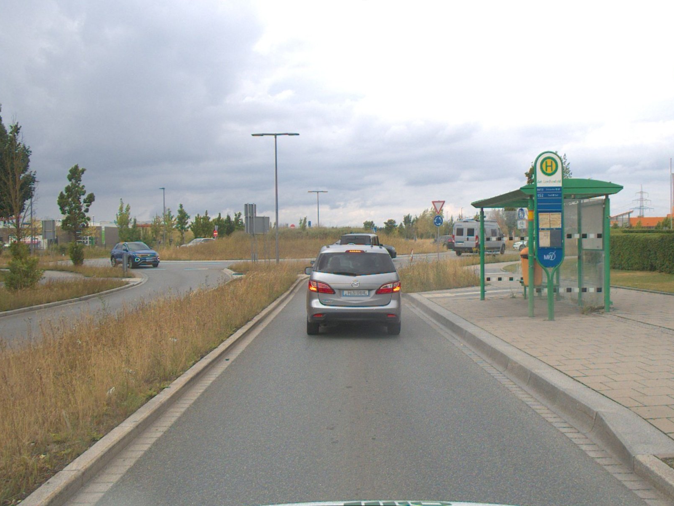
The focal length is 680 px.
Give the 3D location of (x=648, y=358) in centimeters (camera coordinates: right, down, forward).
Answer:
(374, 120, 804)

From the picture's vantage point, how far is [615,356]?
833 centimetres

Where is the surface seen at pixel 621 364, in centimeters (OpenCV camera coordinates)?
(328, 122, 773)

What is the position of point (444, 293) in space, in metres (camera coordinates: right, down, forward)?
(3.26, 1.16, 20.65)

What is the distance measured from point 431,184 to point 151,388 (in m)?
31.7

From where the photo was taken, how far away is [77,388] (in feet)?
20.9

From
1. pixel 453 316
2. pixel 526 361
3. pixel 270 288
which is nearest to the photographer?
pixel 526 361

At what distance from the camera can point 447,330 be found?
43.1 ft

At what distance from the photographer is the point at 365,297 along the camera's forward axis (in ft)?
38.9

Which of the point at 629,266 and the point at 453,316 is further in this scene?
the point at 629,266

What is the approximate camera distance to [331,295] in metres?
11.8

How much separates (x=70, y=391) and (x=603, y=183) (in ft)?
34.5

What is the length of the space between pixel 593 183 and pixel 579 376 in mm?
6603

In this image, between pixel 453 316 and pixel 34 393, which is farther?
pixel 453 316

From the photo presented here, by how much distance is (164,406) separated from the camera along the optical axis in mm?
6348

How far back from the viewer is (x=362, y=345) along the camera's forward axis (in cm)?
1097

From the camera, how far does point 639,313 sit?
1251 centimetres

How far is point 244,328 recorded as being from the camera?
41.6 feet

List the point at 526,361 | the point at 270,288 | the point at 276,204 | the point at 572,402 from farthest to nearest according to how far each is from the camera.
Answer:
the point at 276,204, the point at 270,288, the point at 526,361, the point at 572,402

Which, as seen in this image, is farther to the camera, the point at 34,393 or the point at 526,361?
the point at 526,361

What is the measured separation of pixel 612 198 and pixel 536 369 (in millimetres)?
6550

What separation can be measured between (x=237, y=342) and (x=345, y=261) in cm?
229

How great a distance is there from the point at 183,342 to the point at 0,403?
12.2ft
